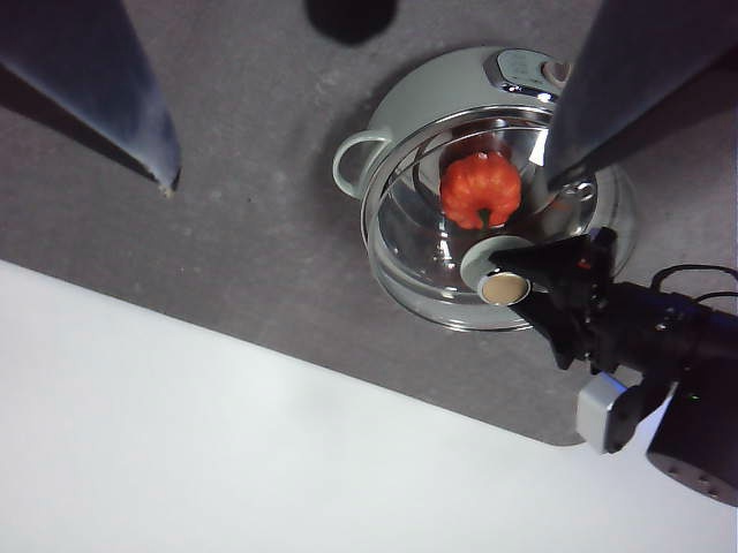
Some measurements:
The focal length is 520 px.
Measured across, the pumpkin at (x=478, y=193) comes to 0.081 m.
